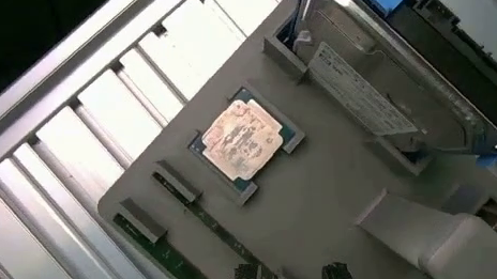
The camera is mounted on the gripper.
in the image, relative to the hard drive near (404,70), is the silver processor chip near (242,139) left or right?
left
If someone dragged the hard drive near (404,70) to the silver processor chip near (242,139), would that drag bring the object closer to the camera or farther from it?
farther
Is the hard drive near (404,70) located up or down from the silver processor chip near (242,139), as seen in the picture?
up
Would you say the silver processor chip near (242,139) is wider than 93 mm?
no
